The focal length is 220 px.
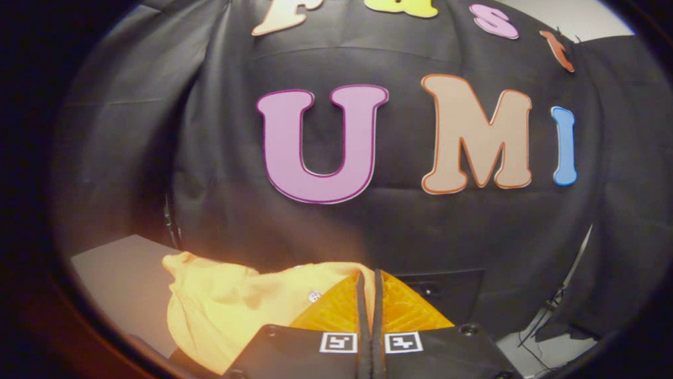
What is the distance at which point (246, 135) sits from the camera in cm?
49.4

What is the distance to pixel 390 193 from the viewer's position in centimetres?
45.3

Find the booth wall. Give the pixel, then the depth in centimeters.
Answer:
(372, 230), 48.1 centimeters

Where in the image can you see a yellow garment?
(225, 311)

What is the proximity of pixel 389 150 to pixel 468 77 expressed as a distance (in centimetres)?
29.4

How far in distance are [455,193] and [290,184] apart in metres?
0.37

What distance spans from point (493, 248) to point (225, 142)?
76.5 centimetres

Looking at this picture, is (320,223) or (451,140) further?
(320,223)

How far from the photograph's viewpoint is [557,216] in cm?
40.6

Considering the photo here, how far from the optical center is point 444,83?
0.37 metres

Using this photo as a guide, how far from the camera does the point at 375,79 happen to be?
1.346 feet

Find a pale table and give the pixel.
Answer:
(121, 277)

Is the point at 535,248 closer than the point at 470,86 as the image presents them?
No

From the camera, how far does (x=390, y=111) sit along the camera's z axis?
413mm

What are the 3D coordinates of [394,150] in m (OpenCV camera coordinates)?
(0.117, -0.093, 0.428)

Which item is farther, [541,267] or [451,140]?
[541,267]

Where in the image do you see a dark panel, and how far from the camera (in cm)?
[445,287], 28.2 cm

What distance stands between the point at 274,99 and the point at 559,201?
86.6 cm

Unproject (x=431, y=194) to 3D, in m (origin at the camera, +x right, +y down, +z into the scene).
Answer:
(0.203, 0.014, 0.439)

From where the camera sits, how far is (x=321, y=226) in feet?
1.64

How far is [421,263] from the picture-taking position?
48.0 cm
